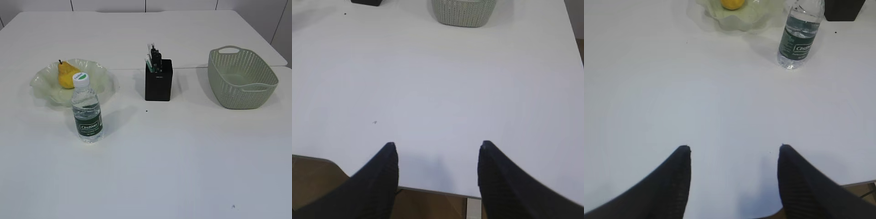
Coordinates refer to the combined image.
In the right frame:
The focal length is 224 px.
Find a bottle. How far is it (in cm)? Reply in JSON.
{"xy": [799, 37], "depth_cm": 40.1}
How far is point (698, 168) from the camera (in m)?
0.338
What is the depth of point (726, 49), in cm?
49.4
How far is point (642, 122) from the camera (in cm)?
37.8
